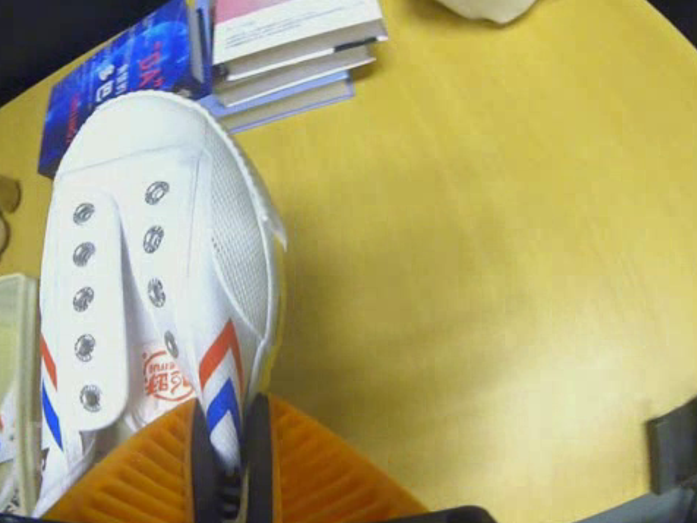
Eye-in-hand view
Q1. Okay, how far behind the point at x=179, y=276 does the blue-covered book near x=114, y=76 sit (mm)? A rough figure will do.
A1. approx. 333 mm

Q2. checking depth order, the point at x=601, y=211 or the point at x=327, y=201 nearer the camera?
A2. the point at x=601, y=211

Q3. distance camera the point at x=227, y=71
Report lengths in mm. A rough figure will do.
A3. approx. 399 mm

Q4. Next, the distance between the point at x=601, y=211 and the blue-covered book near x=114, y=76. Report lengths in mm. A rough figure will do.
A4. approx. 527 mm

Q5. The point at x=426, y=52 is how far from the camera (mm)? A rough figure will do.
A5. approx. 448 mm

